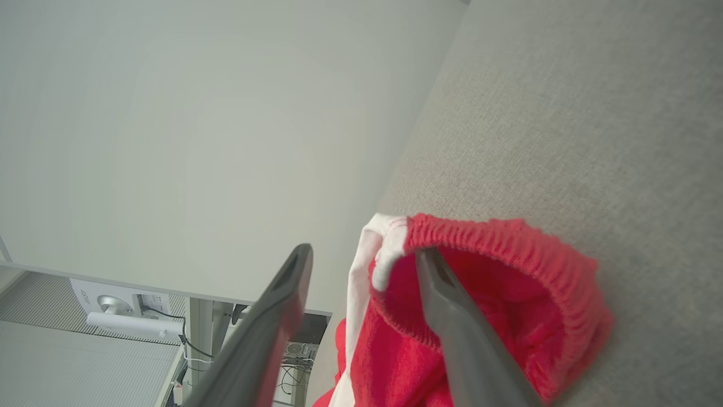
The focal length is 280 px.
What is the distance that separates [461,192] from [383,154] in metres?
0.437

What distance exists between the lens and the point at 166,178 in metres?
0.616

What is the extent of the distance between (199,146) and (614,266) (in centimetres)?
67.8

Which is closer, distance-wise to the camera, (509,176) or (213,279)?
(509,176)

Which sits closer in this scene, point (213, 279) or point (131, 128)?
point (131, 128)

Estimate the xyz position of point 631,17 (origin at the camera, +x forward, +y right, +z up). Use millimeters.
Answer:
(128, 132, 90)

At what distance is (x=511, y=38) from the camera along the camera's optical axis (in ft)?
0.725

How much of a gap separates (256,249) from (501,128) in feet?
2.251

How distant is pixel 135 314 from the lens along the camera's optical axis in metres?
0.895

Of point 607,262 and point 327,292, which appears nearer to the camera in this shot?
point 607,262

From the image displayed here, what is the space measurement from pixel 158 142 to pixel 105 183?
165 mm

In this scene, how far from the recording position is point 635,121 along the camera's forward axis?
0.381 ft

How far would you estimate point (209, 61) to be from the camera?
51.4cm

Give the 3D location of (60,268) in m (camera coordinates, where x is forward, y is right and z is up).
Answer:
(0.688, -0.783, -0.174)

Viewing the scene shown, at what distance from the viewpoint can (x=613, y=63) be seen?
0.432ft

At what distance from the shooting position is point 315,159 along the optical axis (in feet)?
2.109

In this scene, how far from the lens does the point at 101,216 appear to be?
2.084 ft

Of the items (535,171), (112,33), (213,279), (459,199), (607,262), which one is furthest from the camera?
(213,279)

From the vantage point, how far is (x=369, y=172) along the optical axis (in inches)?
26.53

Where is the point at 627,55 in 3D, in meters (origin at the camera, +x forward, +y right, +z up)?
(0.126, 0.127, 0.070)

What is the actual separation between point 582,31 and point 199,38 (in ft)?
1.876

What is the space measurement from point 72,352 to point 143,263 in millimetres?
1227

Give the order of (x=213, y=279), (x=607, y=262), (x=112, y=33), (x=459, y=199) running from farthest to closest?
(x=213, y=279) → (x=112, y=33) → (x=459, y=199) → (x=607, y=262)
